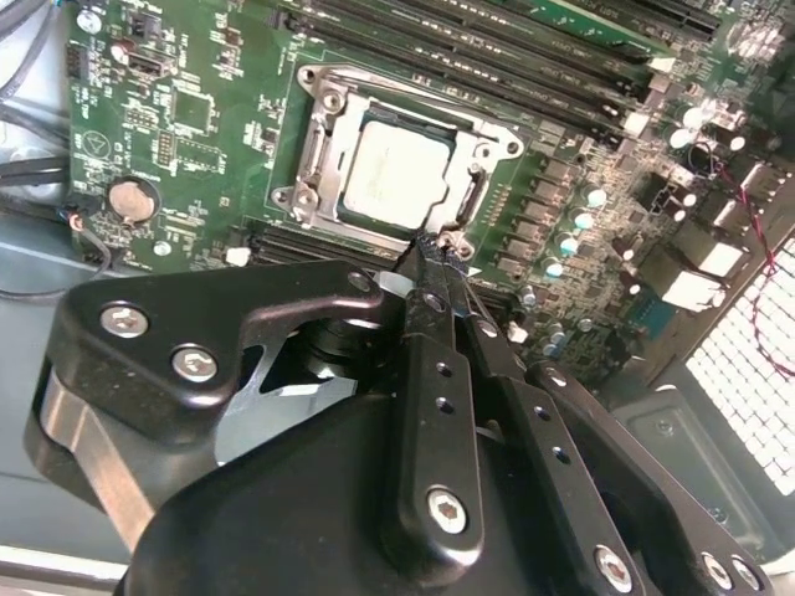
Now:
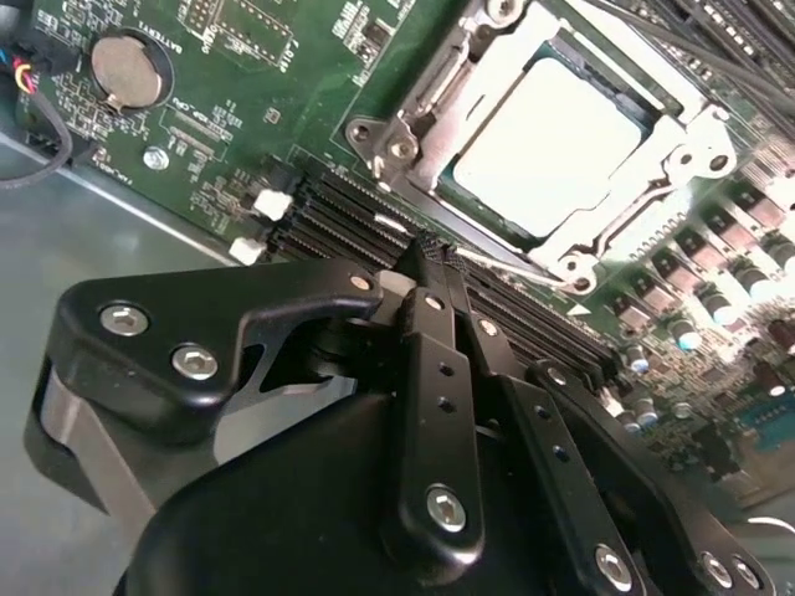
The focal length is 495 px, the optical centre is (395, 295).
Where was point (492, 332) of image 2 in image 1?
on the gripper
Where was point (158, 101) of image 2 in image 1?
[154, 213]
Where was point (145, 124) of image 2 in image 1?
[150, 229]
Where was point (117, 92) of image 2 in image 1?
[129, 215]
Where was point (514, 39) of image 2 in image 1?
[347, 117]
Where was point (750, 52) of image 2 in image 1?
[496, 79]
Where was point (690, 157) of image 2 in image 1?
[487, 150]
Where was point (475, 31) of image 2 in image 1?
[324, 118]
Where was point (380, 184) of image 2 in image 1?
[303, 224]
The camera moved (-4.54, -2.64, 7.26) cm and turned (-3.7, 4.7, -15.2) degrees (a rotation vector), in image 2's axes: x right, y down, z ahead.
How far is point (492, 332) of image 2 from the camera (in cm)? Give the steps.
Match in image 1: it moves with the camera, so can't triangulate
Depth by eye ≈ 12.4 cm
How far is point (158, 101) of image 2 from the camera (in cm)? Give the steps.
Match in image 1: (154, 213)
Lens distortion: small
Without the rotation = (154, 213) rotated by (3.7, -4.7, 15.2) degrees = (134, 106)
Disparity in x = 134 − 158 = -24 px
Pixels from centre = 134 − 395 = -261 px
Depth = (focal length × move right − pixels from centre × move ahead) / disparity = (495 × (-4.54) − (-261) × 7.26) / (-24) = (-2247.3 − (-1894.86)) / (-24) = -352.44 / (-24) = 14.7 cm
